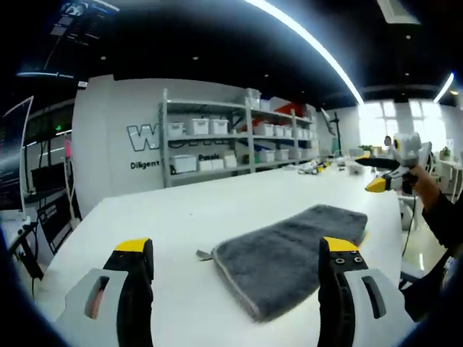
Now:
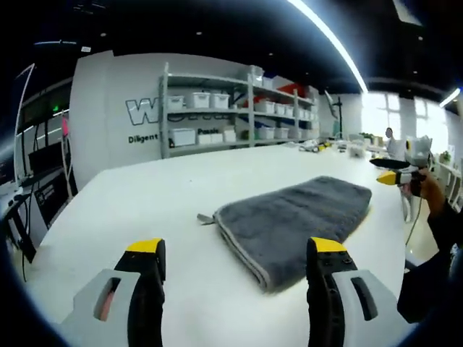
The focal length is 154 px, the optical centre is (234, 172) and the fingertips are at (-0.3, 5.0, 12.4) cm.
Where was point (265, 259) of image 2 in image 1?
[257, 295]
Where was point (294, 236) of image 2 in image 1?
[285, 272]
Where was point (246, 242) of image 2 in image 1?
[240, 278]
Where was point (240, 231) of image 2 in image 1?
[235, 269]
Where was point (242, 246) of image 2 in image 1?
[237, 282]
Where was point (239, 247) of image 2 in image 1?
[233, 284]
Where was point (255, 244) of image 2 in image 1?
[248, 281]
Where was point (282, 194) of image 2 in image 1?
[277, 229]
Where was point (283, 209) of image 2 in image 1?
[276, 245]
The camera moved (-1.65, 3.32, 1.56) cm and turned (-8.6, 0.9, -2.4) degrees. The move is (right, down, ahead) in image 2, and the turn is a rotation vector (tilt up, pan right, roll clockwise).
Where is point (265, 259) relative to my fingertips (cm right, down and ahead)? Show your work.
Same point in image 1: (257, 295)
Lens distortion: noticeable, but triangulation still works here
Without the rotation = (257, 295) rotated by (8.6, -0.9, 2.4) degrees = (248, 261)
Parallax in x = 248 − 265 = -17 px
Pixels from centre = 248 − 234 = 14 px
Depth = (focal length × move right − pixels from centre × move ahead) / parallax = (154 × (-1.65) − 14 × 1.56) / (-17) = (-254.1 − 21.84) / (-17) = -275.94 / (-17) = 16.2 cm
Right of the camera ≈ 3.8 cm
Down from the camera ≈ 10.5 cm
Offset = (right, down, depth) − fingertips = (3.8, 10.5, 16.2) − (-0.3, 5.0, 12.4) = (4.1, 5.5, 3.8) cm
Between the fingers? no
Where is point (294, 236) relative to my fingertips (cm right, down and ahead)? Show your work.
Same point in image 1: (285, 272)
Lens distortion: too large to triangulate
Depth ≈ 18.9 cm
Right of the camera ≈ 8.3 cm
Down from the camera ≈ 8.8 cm
Offset = (right, down, depth) − fingertips = (8.3, 8.8, 18.9) − (-0.3, 5.0, 12.4) = (8.6, 3.8, 6.5) cm
Between the fingers? no
